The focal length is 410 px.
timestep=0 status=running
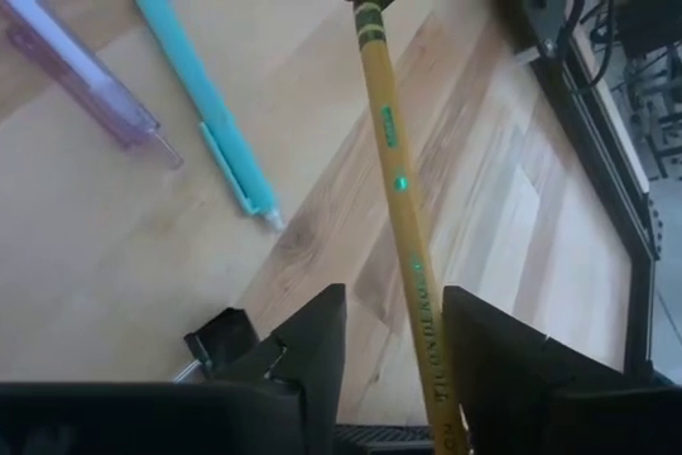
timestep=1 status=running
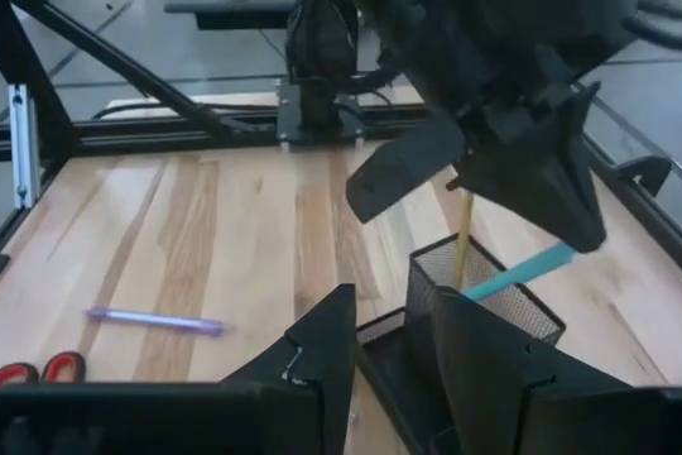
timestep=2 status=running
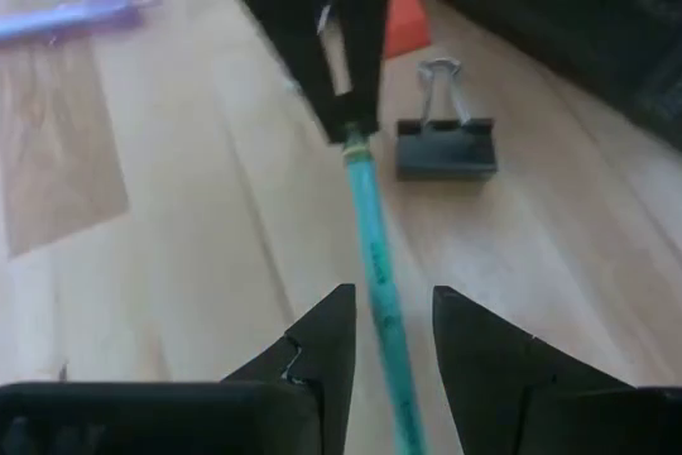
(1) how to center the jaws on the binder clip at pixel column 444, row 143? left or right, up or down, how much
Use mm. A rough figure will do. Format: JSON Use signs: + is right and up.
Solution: {"right_mm": 19, "up_mm": 35}
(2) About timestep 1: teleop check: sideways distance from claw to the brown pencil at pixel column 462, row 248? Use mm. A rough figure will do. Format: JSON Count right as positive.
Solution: {"right_mm": 70}
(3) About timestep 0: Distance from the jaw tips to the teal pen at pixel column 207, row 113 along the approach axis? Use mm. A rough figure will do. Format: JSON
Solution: {"estimate_mm": 57}
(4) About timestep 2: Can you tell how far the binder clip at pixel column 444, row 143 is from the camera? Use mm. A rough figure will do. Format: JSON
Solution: {"estimate_mm": 135}
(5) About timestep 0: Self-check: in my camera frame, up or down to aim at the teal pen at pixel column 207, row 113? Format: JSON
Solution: {"estimate": "up"}
